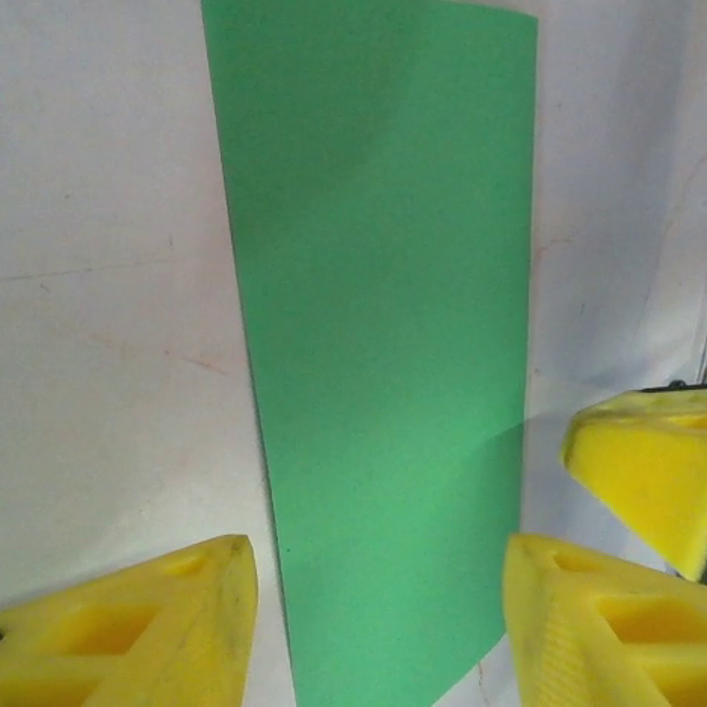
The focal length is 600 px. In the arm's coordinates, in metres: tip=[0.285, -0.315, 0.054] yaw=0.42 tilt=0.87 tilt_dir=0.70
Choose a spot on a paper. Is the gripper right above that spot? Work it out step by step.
Paper: at (384, 346)
Going straight down, the gripper lands at: (240, 494)
Error right in the image ~ 0.042 m
Error up in the image ~ 0.022 m
Image right, in the arm's axes = (cos(yaw), sin(yaw)) = (cos(0.42), sin(0.42)) = (0.913, 0.408)
Image up, in the arm's axes = (-sin(yaw), cos(yaw)) = (-0.408, 0.913)
Move = error right * image right + error up * image up = 0.042 * (0.913, 0.408) + 0.022 * (-0.408, 0.913) = (0.029, 0.037) m
New position = tip + move = (0.285, -0.315) + (0.029, 0.037) = (0.314, -0.278) m
Distance to move = sqrt(0.029**2 + 0.037**2) = 0.047 m
Lined up (within 0.02 m)? 0.047 >= 0.02, so no
